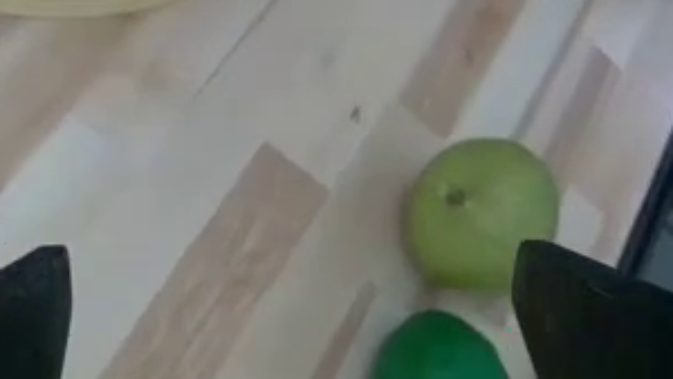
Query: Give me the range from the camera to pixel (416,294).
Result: Close to 41.6 cm.
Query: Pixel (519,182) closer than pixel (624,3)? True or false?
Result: true
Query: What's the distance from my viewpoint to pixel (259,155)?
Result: It's roughly 38.4 cm from the lens.
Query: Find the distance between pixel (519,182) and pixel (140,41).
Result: Best guess: 20.3 cm.
